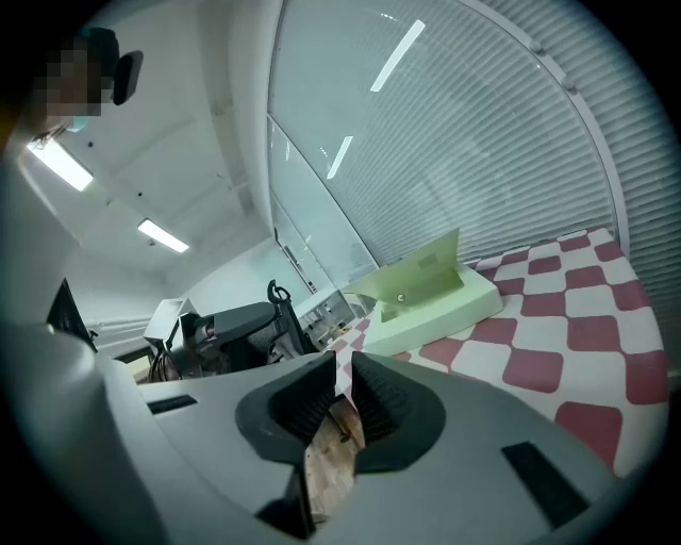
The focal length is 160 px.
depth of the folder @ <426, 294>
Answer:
It's roughly 15.6 inches from the lens.
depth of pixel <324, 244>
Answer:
It's roughly 62.8 inches from the lens.
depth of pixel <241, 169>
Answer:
It's roughly 93.6 inches from the lens.
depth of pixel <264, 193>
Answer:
It's roughly 87.3 inches from the lens.
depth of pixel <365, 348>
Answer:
It's roughly 14.5 inches from the lens.
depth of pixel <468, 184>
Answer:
It's roughly 15.5 inches from the lens.
